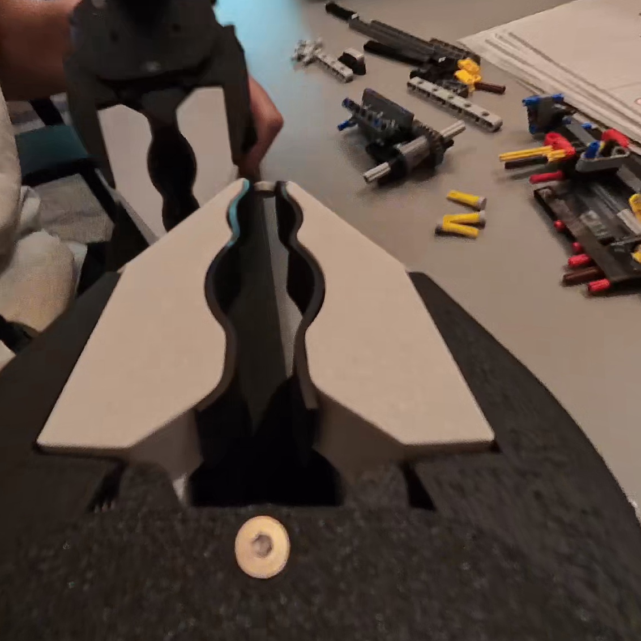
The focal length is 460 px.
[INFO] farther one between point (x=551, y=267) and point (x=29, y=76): Point (x=29, y=76).
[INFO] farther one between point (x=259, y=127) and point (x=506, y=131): Point (x=506, y=131).
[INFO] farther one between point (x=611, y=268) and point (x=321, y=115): Point (x=321, y=115).
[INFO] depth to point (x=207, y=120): 20.8 cm.
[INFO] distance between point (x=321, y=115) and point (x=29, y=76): 24.8 cm.
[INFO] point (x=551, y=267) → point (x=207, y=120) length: 18.7 cm.
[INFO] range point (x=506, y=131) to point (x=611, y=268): 12.7 cm.
